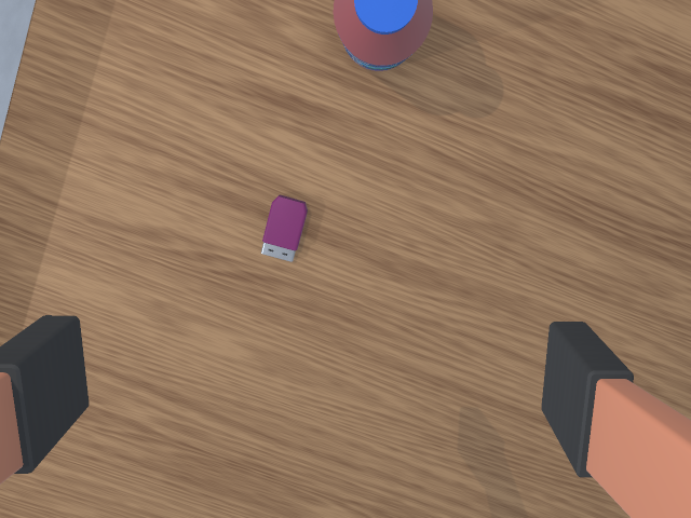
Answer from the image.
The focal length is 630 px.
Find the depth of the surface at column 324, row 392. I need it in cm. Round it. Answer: Roughly 54 cm from the viewpoint.
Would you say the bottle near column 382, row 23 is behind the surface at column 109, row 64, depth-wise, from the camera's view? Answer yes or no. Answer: no
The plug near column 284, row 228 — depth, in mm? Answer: It's about 489 mm away.
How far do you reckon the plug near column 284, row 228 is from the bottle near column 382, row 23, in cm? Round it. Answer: Around 22 cm.
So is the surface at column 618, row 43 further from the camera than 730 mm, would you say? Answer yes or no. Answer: no
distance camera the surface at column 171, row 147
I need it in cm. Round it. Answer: I'd say 49 cm.
